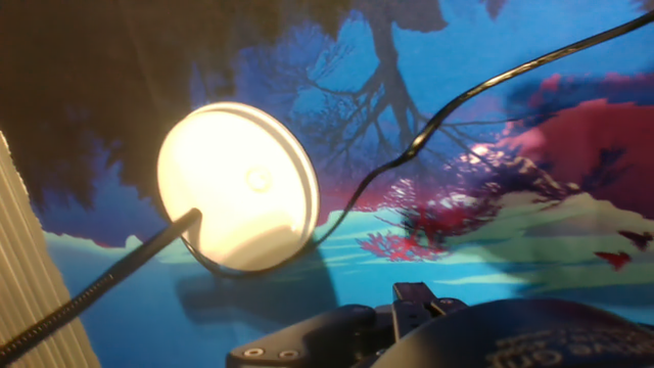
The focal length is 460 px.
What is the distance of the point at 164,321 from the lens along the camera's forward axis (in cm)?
49.4

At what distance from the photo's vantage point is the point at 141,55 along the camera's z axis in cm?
38.8

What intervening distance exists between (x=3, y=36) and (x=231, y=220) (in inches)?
11.61

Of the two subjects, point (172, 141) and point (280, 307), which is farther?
point (280, 307)

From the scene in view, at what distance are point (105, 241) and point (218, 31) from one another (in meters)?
0.266

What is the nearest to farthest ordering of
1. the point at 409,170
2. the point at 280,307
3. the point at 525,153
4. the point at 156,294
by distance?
1. the point at 525,153
2. the point at 409,170
3. the point at 280,307
4. the point at 156,294

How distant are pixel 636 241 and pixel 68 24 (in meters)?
0.474

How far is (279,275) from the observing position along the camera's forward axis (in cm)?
41.5

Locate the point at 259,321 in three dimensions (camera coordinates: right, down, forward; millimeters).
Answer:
(-71, 130, 443)

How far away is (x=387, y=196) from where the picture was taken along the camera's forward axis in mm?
351

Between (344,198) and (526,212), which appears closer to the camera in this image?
(526,212)

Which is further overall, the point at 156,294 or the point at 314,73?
the point at 156,294

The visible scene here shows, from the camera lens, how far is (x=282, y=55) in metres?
0.343

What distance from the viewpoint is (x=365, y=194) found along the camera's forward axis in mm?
357

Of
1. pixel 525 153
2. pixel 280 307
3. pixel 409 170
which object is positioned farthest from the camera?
pixel 280 307

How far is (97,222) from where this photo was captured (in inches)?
18.91

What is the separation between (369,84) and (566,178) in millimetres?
145

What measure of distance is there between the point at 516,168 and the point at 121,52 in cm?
33.1

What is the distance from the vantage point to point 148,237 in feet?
1.508

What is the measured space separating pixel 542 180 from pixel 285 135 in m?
0.185

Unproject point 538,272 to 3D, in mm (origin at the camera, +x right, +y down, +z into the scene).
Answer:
(144, 61, 328)

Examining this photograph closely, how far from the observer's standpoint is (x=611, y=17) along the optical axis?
10.35 inches

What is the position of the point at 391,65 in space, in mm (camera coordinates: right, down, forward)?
(40, -82, 317)
